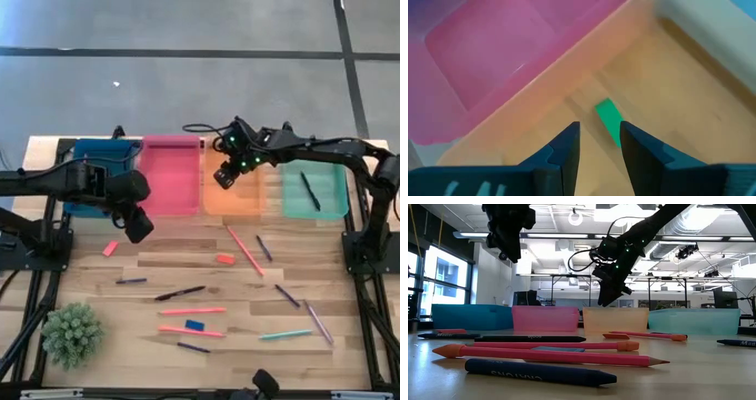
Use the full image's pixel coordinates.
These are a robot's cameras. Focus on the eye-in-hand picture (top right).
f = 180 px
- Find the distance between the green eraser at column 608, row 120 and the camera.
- 7.1in
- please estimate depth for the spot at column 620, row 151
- 7.1in
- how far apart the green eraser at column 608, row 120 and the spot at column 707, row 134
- 3.9in
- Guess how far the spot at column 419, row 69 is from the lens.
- 9.2in
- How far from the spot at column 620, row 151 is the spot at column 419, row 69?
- 11.0in
